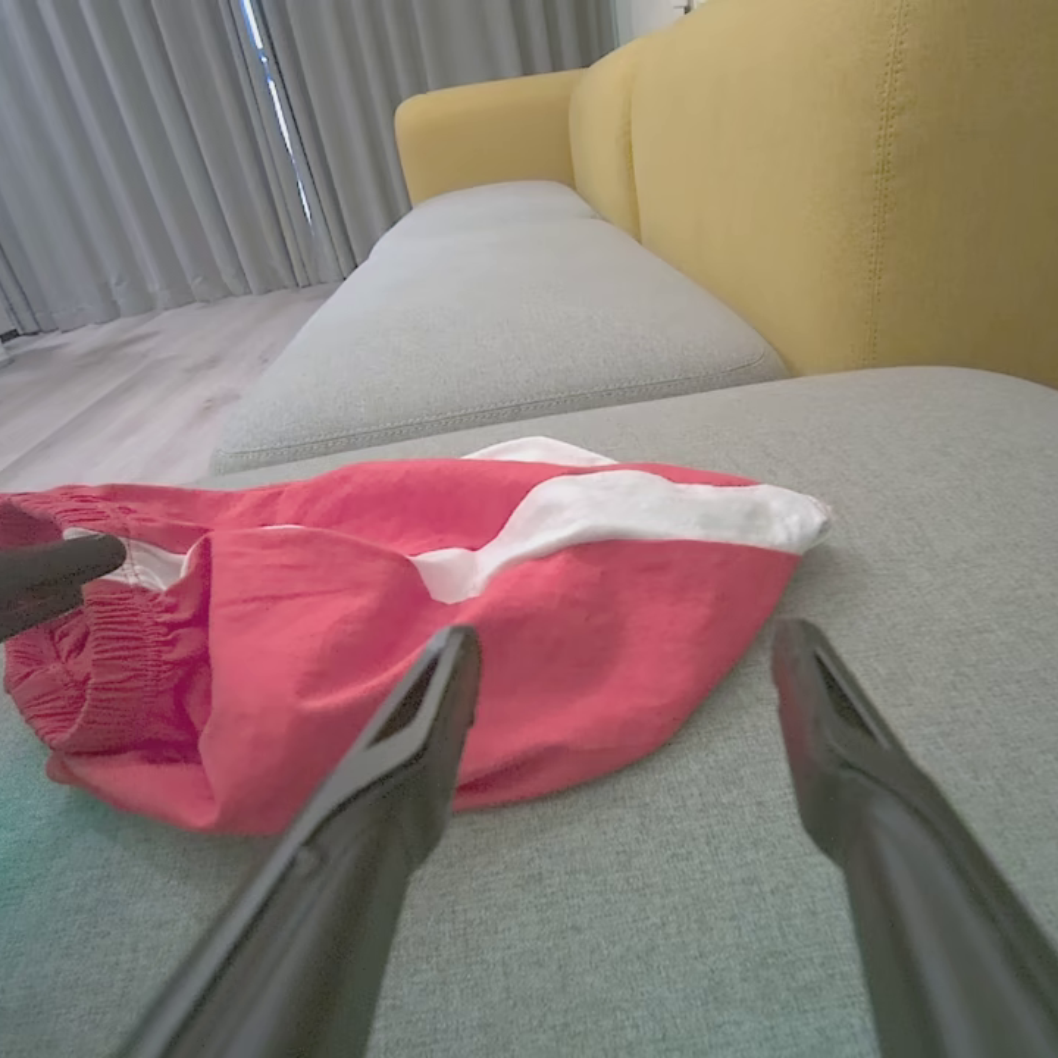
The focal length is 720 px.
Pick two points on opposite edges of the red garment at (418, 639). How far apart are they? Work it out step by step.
Real span ≈ 25.2 cm
Endpoints: (6, 672), (769, 612)
Span in the image = √((769 − 6)² + (672 − 612)²) = 765 px
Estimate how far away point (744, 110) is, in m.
0.762
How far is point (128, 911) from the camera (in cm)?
19.5
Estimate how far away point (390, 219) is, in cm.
332.0
